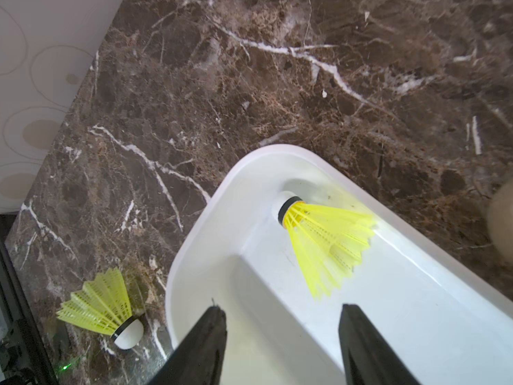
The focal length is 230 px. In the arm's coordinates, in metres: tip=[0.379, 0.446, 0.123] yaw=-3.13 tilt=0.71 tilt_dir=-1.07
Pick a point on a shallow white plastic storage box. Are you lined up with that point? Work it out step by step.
Shallow white plastic storage box: at (455, 320)
Where the gripper would land, going straight down: (329, 273)
Offset right in the image: about 0.084 m
Offset up in the image: about -0.024 m
Image right, in the arm's axes = (cos(yaw), sin(yaw)) = (cos(-3.13), sin(-3.13)) = (-1.000, -0.012)
Image up, in the arm's axes = (-sin(yaw), cos(yaw)) = (0.012, -1.000)
Move = offset right * image right + offset up * image up = 0.084 * (-1.000, -0.012) + (-0.024) * (0.012, -1.000) = (-0.084, 0.023) m
New position = tip + move = (0.379, 0.446) + (-0.084, 0.023) = (0.295, 0.469) m
Length of the move = sqrt((-0.084)^2 + 0.023^2) = 0.087 m
Lined up (within 0.02 m)? 0.087 >= 0.02, so no
